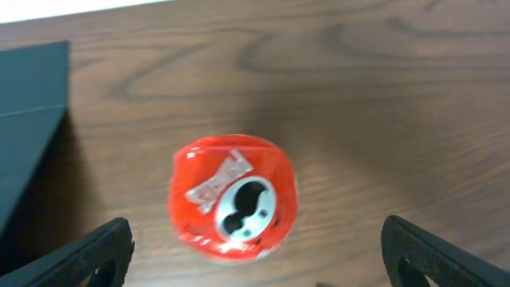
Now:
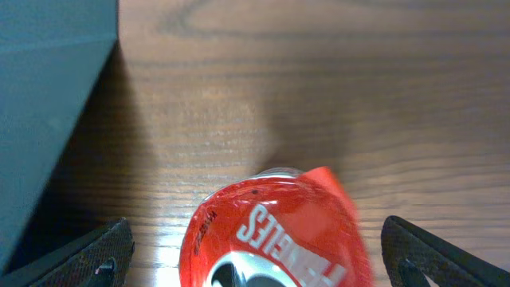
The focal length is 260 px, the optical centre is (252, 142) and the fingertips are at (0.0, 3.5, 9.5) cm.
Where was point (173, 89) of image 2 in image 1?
[117, 144]
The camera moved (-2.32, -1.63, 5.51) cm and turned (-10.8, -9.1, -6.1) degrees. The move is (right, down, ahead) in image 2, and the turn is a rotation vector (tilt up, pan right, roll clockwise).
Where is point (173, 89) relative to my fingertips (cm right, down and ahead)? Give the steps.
In image 1: (117, 144)
Lens distortion: small
With the camera's turn undone = (117, 144) rotated by (10.8, 9.1, 6.1) degrees = (167, 84)
Disparity in x = 167 - 173 = -6 px, too small to triangulate
Depth by eye ≈ 20.6 cm
Right of the camera = (x - centre x) * depth / focal length = (173 - 252) * 20.6 / 260 = -6.3 cm
Down from the camera = (y - centre y) * depth / focal length = (89 - 142) * 20.6 / 260 = -4.2 cm
From the fingertips = (right, down, depth) - fingertips = (-6.3, -4.2, 20.6) - (0.0, 3.5, 9.5) = (-6.3, -7.7, 11.1) cm
Between the fingers? no
